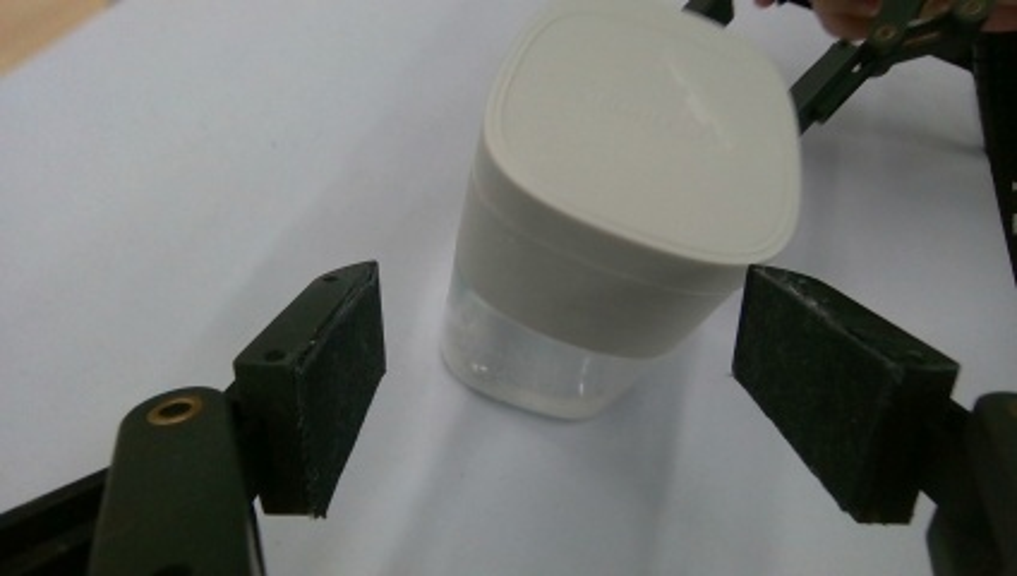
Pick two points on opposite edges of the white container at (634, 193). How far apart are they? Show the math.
Real span ≈ 6.6 cm
Opposite edges: (470, 177), (779, 249)
Span in the image = √((779 - 470)² + (249 - 177)²) = 317 px
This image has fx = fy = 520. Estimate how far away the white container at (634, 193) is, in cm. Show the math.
Distance from the camera = focal length × real span / span in the image = 520 × 6.6 / 317 = 10.8 cm
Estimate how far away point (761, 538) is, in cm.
19.0
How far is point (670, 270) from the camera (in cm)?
10.8
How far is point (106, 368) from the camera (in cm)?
18.0
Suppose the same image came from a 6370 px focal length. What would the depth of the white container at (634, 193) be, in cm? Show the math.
Distance from the camera = focal length × real span / span in the image = 6370 × 6.6 / 317 = 132.6 cm
